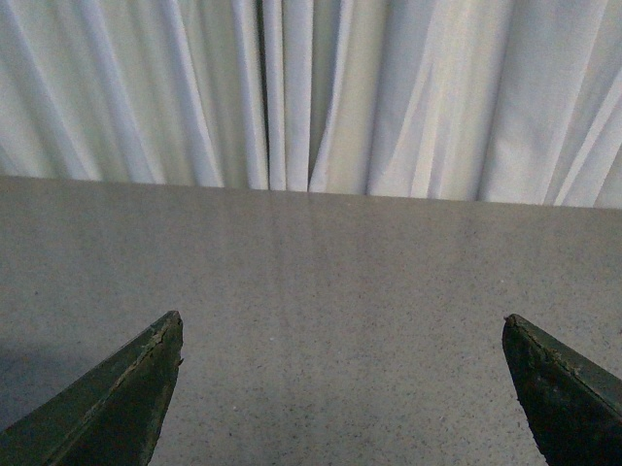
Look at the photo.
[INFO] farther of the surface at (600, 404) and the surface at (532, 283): The surface at (532, 283).
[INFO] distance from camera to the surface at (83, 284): 18.5 in.
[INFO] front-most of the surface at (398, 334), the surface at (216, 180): The surface at (398, 334).
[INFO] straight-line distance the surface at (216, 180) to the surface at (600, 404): 27.4 in.
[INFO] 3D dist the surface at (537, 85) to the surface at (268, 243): 16.2 in.
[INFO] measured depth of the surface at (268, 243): 21.2 in.
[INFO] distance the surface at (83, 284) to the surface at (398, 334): 14.9 in.
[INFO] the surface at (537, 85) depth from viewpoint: 19.7 in.
